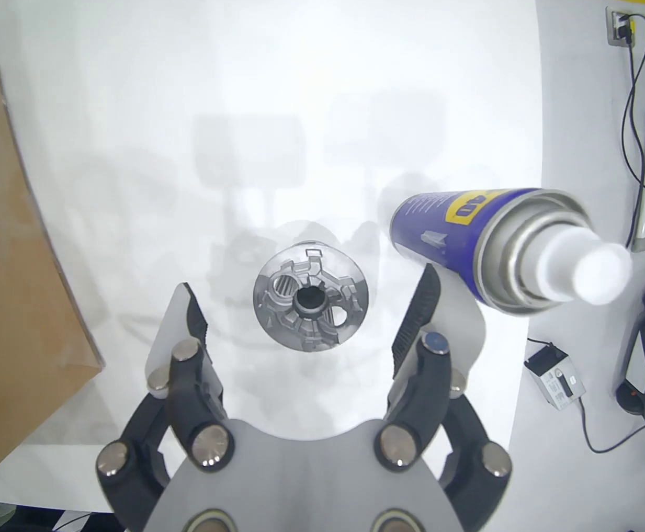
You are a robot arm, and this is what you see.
Subtracting the depth of the blue spray can at (460, 227) from that of the white table at (147, 90) gives 4.4 cm.
Going straight from point (524, 397) to the white table at (147, 90) covers 139.6 cm.
The scene depth at point (524, 397) is 98.2 cm.
The distance from the blue spray can at (460, 227) to point (133, 335) is 23.5 cm.
